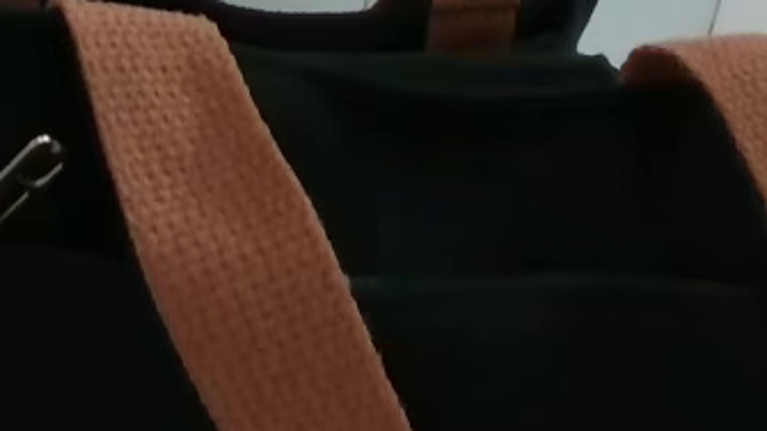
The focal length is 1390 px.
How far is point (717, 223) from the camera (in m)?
0.25
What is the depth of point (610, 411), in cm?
23.2
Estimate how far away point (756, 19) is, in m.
0.95
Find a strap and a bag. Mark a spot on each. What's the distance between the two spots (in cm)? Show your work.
Strap: at (243, 276), depth ≈ 20.6 cm
Bag: at (330, 310), depth ≈ 20.9 cm
Difference across the image ≈ 1.4 cm
Depth difference = 20.9 - 20.6 = 0.3 cm
Total distance = √(difference across the image² + depth difference²) = √(1.4² + 0.3²) = 1.4 cm
